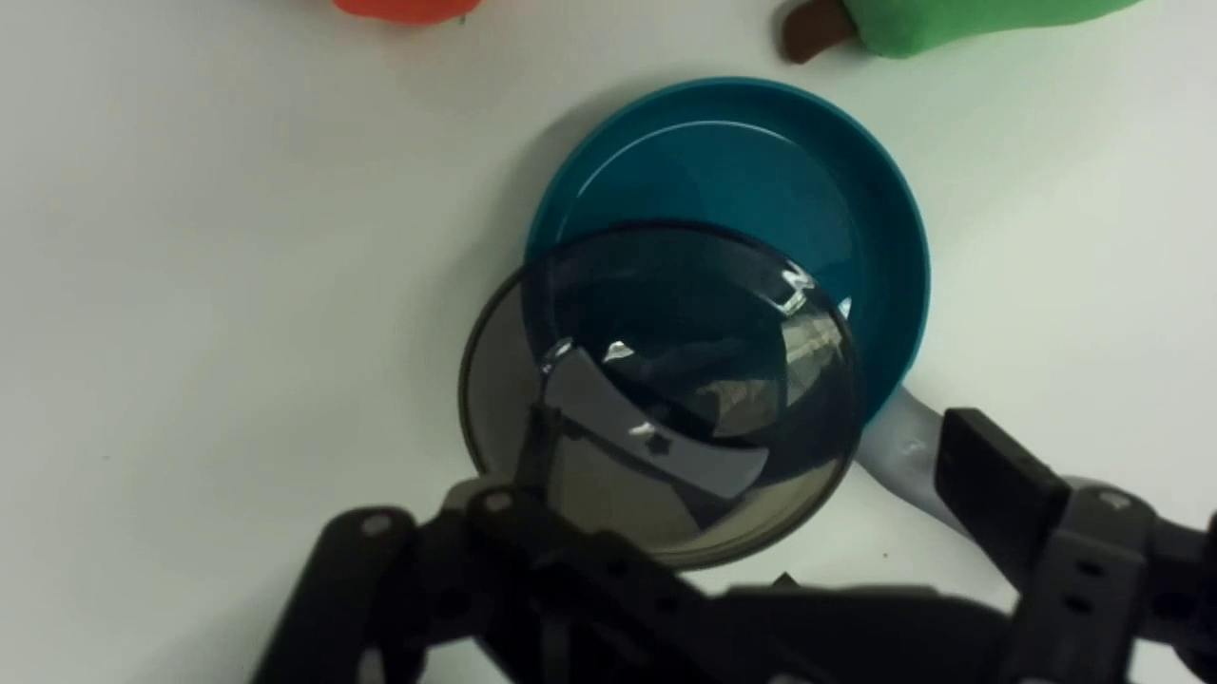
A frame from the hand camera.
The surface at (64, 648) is 0.0 centimeters above the tabletop.
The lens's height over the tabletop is 21.3 centimeters.
